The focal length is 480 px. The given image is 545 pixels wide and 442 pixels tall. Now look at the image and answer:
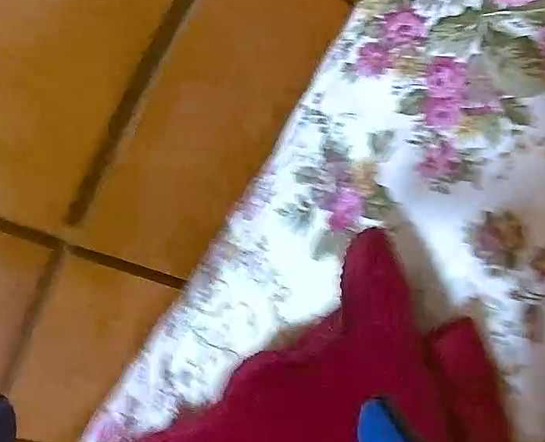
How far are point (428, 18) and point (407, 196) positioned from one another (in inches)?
5.71

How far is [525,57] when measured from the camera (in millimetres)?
253

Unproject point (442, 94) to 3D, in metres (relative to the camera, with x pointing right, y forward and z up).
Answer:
(0.115, 0.301, 0.085)

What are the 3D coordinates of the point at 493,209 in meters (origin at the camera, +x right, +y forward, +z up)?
(0.121, 0.243, 0.009)

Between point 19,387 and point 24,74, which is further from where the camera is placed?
point 19,387

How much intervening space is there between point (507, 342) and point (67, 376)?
573 millimetres

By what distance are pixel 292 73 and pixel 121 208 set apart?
22.9 cm

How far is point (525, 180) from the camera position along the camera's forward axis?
23.2 cm

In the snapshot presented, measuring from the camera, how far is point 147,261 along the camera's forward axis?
53.7cm

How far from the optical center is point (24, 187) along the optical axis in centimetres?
44.5

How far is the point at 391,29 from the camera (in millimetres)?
356

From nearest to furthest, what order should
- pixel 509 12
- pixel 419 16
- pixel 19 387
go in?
pixel 509 12 → pixel 419 16 → pixel 19 387

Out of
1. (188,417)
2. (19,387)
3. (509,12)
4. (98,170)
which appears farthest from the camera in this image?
(19,387)

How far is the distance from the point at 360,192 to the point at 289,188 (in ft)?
0.254

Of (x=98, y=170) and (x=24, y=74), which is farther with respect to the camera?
(x=98, y=170)

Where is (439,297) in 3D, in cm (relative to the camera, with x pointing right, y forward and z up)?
(9.3, 25.1, -3.9)

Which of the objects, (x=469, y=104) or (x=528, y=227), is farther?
(x=469, y=104)

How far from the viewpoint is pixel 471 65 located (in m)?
0.288

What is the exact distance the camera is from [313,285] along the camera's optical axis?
1.098 ft

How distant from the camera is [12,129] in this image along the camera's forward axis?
1.350ft

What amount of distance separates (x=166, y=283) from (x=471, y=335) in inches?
16.55

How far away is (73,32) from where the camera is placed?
0.389 meters

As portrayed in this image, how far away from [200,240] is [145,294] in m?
0.098
